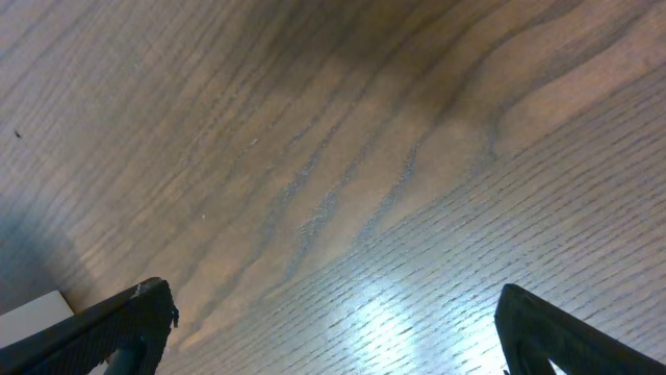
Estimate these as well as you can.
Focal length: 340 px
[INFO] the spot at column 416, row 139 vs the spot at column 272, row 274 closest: The spot at column 416, row 139
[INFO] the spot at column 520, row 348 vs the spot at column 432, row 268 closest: The spot at column 520, row 348
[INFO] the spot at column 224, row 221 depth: 19.3 cm
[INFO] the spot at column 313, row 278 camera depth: 18.5 cm
